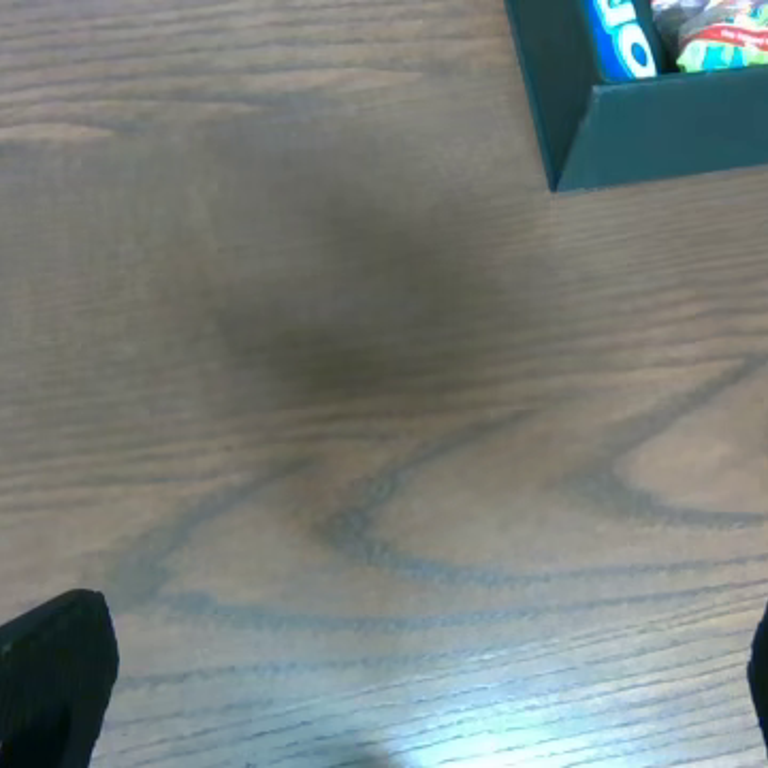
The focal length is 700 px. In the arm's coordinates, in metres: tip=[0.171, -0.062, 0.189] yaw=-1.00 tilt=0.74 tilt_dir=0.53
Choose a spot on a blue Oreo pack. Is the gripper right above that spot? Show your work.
Blue Oreo pack: pixel (628, 45)
Where the gripper would land: (407, 601)
Gap right in the picture ≈ 0.093 m
Gap up in the picture ≈ 0.237 m
Picture right, in the arm's axes = (cos(yaw), sin(yaw)) = (cos(-1.00), sin(-1.00)) = (0.540, -0.841)
Picture up, in the arm's axes = (-sin(yaw), cos(yaw)) = (0.841, 0.540)
Move = gap right × picture right + gap up × picture up = 0.093 × (0.540, -0.841) + 0.237 × (0.841, 0.540) = (0.250, 0.050) m
New position = tip + move = (0.171, -0.062) + (0.250, 0.050) = (0.421, -0.012) m
Length of the move = √(0.250² + 0.050²) = 0.255 m
Lined up (within 0.02 m)? 0.255 ≥ 0.02, so no
